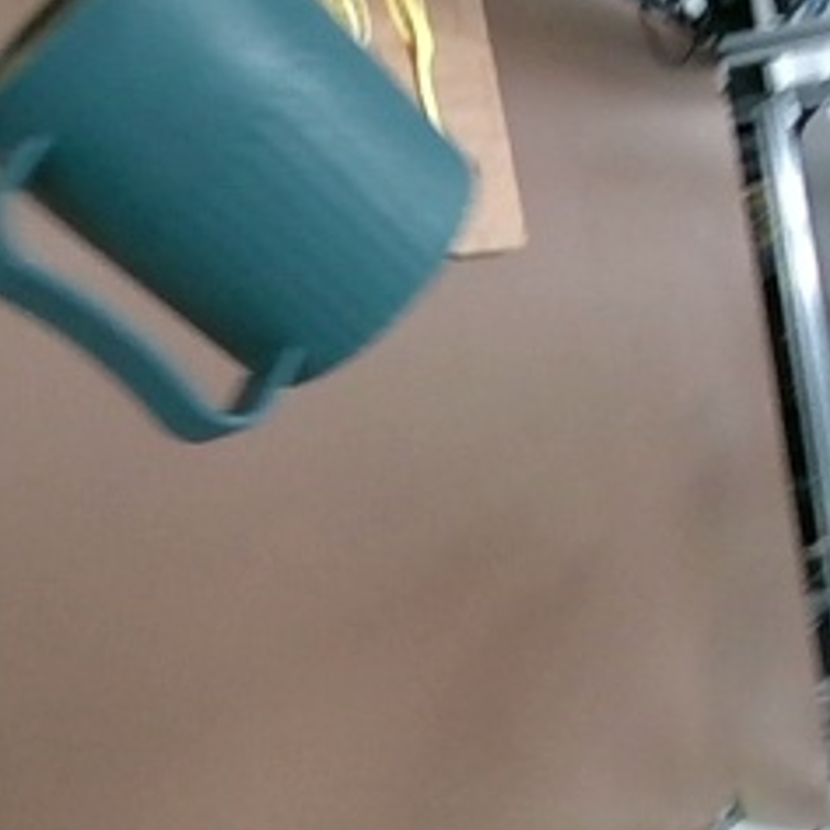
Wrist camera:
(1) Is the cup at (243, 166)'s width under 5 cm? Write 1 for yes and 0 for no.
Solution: 0
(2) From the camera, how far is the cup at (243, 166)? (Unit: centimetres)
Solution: Looks like 27.8 cm.
